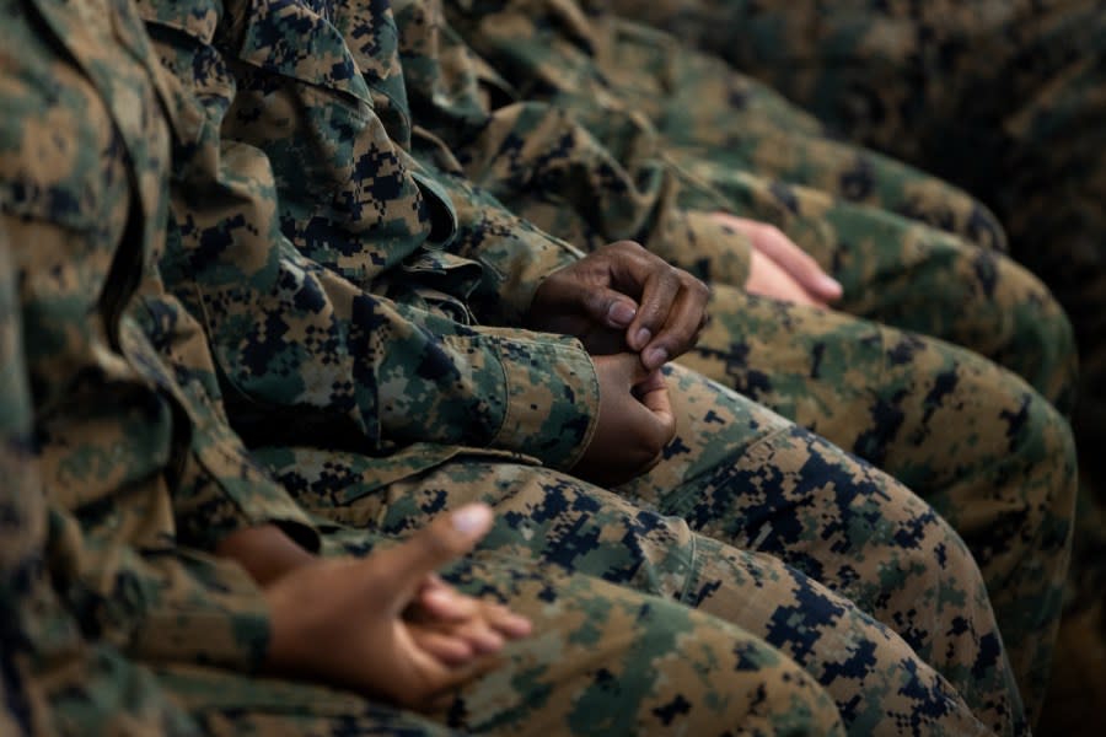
Is the gap between the camera and the rolled sleeve cuff located at (548, 398) smaller than 80 cm? Write 1 for yes and 0 for no.
0
Please report the distance between the lens and the uniform sleeve located at (370, 353).
159 cm
The spot at (526, 186) is further than the spot at (6, 595) by how much?
88 cm
Who's closer to the camera, the spot at (584, 617) or the spot at (627, 431)?
the spot at (584, 617)
Q: distance between the uniform sleeve located at (370, 353) and the rolled sleeve cuff located at (548, 398)?
15 cm
